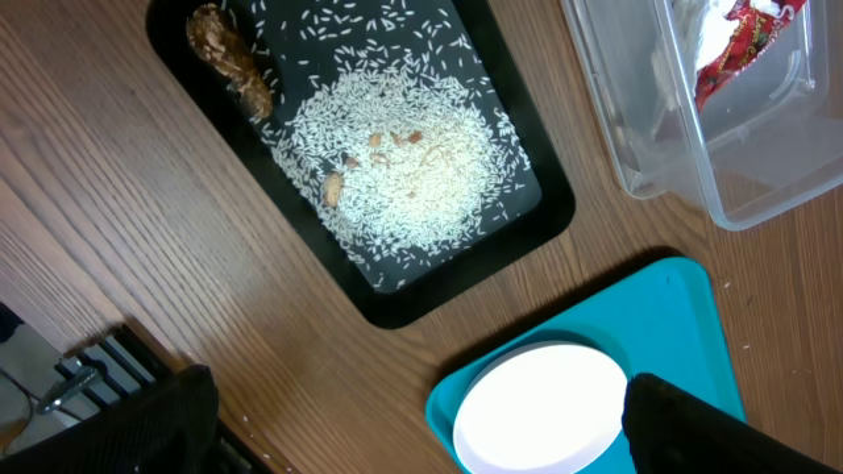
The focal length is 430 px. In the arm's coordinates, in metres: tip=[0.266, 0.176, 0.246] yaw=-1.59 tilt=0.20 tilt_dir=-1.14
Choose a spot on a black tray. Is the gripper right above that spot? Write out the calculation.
Black tray: pixel (393, 310)
Spot straight below the gripper: (364, 164)
Gap right in the picture ~ 0.019 m
Gap up in the picture ~ -0.127 m
Picture right, in the arm's axes = (cos(yaw), sin(yaw)) = (cos(-1.59), sin(-1.59)) = (-0.019, -1.000)
Picture up, in the arm's axes = (-sin(yaw), cos(yaw)) = (1.000, -0.019)
Move = gap right * picture right + gap up * picture up = 0.019 * (-0.019, -1.000) + (-0.127) * (1.000, -0.019) = (-0.127, -0.017) m
New position = tip + move = (0.266, 0.176) + (-0.127, -0.017) = (0.139, 0.159) m
Length of the move = sqrt((-0.127)**2 + (-0.017)**2) = 0.128 m
Lined up (within 0.02 m)? 0.128 >= 0.02, so no
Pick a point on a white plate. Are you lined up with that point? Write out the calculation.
White plate: pixel (540, 414)
Spot straight below the gripper: (364, 164)
Gap right in the picture ~ 0.174 m
Gap up in the picture ~ -0.269 m
Picture right, in the arm's axes = (cos(yaw), sin(yaw)) = (cos(-1.59), sin(-1.59)) = (-0.019, -1.000)
Picture up, in the arm's axes = (-sin(yaw), cos(yaw)) = (1.000, -0.019)
Move = gap right * picture right + gap up * picture up = 0.174 * (-0.019, -1.000) + (-0.269) * (1.000, -0.019) = (-0.272, -0.169) m
New position = tip + move = (0.266, 0.176) + (-0.272, -0.169) = (-0.006, 0.007) m
Length of the move = sqrt((-0.272)**2 + (-0.169)**2) = 0.320 m
Lined up (within 0.02 m)? 0.320 >= 0.02, so no
